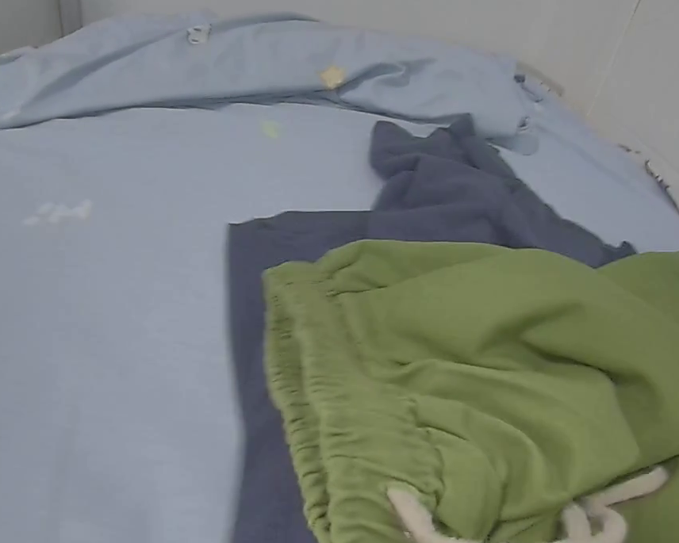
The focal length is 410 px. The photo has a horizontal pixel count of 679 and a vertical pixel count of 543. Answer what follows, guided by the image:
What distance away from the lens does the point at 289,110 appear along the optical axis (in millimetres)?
489

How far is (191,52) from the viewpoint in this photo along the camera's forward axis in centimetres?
49.8

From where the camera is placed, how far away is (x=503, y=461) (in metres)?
0.118

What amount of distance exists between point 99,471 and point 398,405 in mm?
126

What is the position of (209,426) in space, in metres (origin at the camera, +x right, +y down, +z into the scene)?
(-0.058, 0.065, 0.166)

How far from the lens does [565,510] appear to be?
0.379 feet

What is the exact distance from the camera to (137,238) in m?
0.268

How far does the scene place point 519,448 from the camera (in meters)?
0.120

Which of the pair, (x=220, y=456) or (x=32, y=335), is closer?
(x=220, y=456)

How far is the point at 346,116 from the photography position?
49.4 cm

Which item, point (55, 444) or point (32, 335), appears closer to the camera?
point (55, 444)

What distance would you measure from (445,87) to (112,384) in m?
0.497

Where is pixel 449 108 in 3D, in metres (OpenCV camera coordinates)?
(0.128, -0.200, 0.498)

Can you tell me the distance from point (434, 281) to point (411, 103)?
1.283ft

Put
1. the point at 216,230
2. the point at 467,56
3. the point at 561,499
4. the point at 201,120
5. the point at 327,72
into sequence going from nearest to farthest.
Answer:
the point at 561,499 < the point at 216,230 < the point at 201,120 < the point at 327,72 < the point at 467,56

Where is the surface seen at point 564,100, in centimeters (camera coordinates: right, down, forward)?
(52.0, -43.7, 92.6)

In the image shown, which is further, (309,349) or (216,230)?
(216,230)

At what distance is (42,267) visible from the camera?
0.781ft

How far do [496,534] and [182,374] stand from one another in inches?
6.05

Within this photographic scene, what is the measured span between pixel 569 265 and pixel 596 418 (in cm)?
7.1

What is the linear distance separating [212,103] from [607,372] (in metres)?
0.491

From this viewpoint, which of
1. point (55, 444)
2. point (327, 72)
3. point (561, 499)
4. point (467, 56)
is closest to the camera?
point (561, 499)

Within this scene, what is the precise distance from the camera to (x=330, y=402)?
0.128 metres
